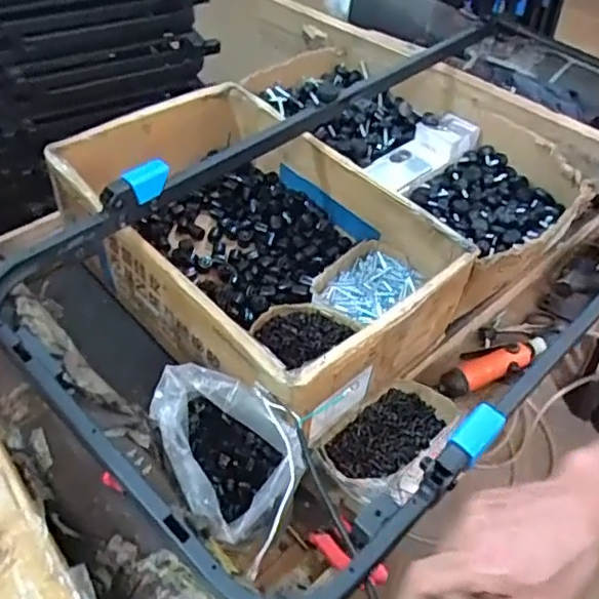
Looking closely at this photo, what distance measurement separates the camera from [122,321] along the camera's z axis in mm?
939

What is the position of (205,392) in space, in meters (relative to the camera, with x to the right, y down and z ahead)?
(-0.102, 0.101, 0.686)

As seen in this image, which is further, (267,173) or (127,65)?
(127,65)

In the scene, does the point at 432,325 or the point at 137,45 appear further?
the point at 137,45

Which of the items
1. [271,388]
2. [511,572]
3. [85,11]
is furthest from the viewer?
[85,11]

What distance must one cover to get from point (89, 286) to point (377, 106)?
654 millimetres

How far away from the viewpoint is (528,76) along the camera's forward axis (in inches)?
46.29

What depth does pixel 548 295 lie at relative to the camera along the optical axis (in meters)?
1.085

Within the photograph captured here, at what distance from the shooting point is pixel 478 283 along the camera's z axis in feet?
3.051

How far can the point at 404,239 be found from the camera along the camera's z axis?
0.919 meters

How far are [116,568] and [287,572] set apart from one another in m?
0.283

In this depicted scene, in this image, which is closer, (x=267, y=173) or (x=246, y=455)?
(x=246, y=455)

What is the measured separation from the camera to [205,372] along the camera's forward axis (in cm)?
69.0

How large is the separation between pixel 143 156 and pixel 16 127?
2.473 ft

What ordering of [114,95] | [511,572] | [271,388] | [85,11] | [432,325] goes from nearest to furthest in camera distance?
[511,572] < [271,388] < [432,325] < [85,11] < [114,95]

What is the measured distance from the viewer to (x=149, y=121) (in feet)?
3.232

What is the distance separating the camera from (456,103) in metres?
1.229

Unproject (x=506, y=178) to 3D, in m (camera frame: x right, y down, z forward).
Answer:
(0.370, -0.216, 1.125)

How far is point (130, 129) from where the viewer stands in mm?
974

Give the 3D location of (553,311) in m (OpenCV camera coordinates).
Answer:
(0.431, 0.020, 1.067)

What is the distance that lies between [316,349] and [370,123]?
0.610 m

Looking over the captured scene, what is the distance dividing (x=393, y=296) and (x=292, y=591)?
40.5cm
